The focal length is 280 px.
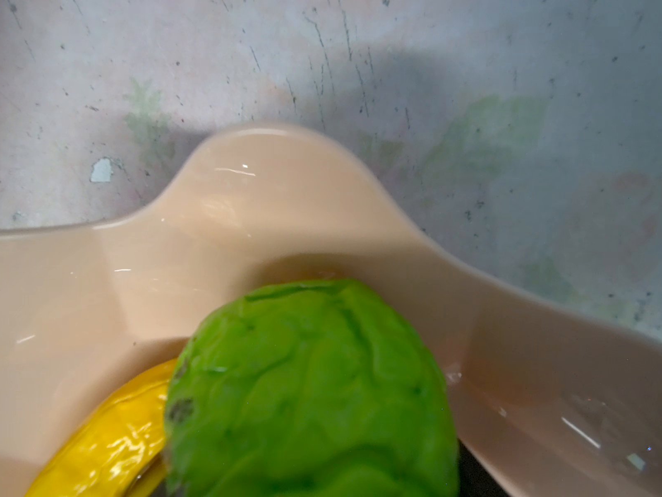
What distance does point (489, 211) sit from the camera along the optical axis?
12.3cm

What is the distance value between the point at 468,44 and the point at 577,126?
0.054m

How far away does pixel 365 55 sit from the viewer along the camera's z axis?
11.8 cm

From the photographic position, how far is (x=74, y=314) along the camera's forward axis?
8.5 cm

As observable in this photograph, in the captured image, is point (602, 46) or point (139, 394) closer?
point (139, 394)

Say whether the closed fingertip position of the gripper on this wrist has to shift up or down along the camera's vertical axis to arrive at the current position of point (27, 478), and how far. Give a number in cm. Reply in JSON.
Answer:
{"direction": "down", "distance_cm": 2.3}

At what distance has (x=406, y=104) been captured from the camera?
120 mm

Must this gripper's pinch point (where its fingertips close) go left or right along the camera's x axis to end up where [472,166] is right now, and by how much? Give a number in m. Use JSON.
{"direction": "right", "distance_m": 0.064}

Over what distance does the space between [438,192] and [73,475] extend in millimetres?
160

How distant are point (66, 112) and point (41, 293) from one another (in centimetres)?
9.1

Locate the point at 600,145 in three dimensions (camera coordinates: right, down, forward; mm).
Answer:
(108, -38, 120)

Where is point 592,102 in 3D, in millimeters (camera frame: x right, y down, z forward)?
(104, -54, 119)

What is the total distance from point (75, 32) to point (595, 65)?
0.716ft

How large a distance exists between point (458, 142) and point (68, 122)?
0.572 ft

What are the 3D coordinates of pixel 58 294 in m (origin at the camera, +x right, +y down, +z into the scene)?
(-0.083, 0.013, 0.079)

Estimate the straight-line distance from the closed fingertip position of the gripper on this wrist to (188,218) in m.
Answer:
0.073

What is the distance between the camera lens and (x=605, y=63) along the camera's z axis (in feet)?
0.386

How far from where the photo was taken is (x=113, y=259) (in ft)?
0.268

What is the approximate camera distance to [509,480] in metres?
0.096

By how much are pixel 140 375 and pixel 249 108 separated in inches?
4.23

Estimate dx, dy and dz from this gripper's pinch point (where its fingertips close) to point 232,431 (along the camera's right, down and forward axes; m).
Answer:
(-0.015, -0.020, -0.041)

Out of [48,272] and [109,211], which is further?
[109,211]

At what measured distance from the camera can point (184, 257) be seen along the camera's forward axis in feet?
0.286

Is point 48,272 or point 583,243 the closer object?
point 48,272

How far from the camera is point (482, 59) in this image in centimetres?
11.8
